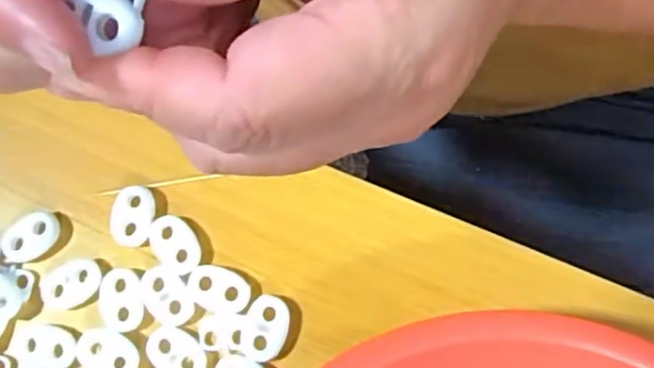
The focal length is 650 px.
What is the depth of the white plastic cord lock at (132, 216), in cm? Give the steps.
Opposite edges: (132, 186), (132, 248)
Real span: about 2.3 cm
Span in the image = 248 - 186 = 62 px
Depth = focal length * real span / span in the image = 650 * 2.3 / 62 = 24.1 cm
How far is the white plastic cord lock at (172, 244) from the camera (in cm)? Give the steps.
Opposite edges: (175, 215), (175, 273)
Real span: about 2.1 cm
Span in the image = 273 - 215 = 58 px
Depth = focal length * real span / span in the image = 650 * 2.1 / 58 = 23.5 cm
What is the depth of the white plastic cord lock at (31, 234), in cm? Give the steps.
Opposite edges: (1, 237), (60, 237)
Real span: about 2.2 cm
Span in the image = 60 - 1 = 59 px
Depth = focal length * real span / span in the image = 650 * 2.2 / 59 = 24.2 cm
